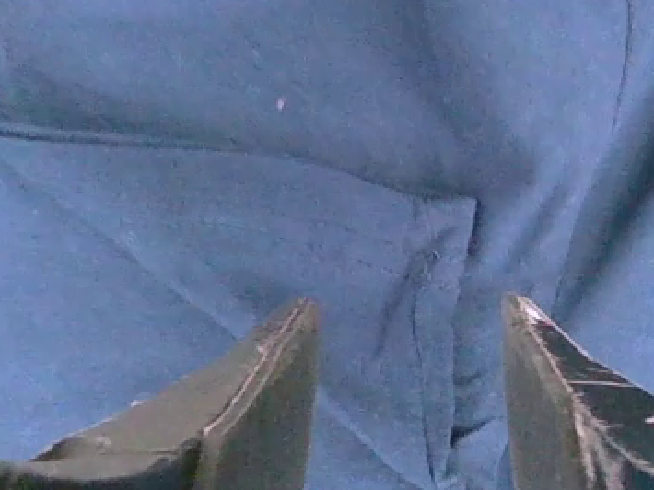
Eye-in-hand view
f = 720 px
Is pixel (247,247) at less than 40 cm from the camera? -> Yes
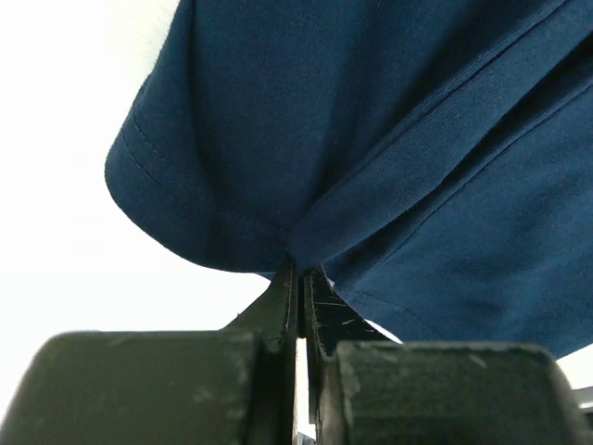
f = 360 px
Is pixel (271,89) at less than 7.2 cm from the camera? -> No
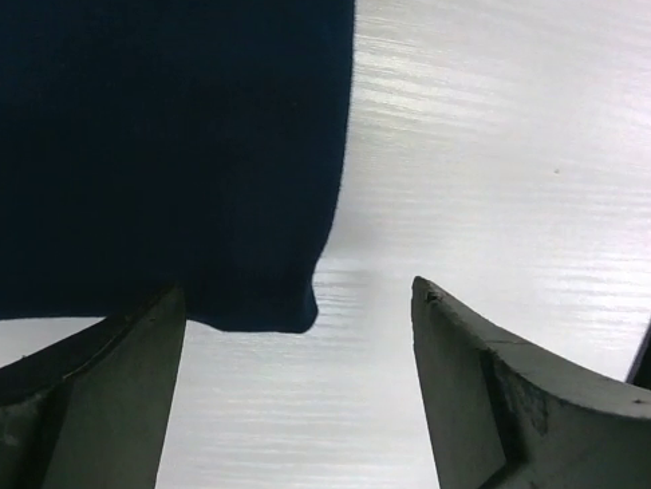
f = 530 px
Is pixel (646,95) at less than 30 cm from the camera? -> Yes
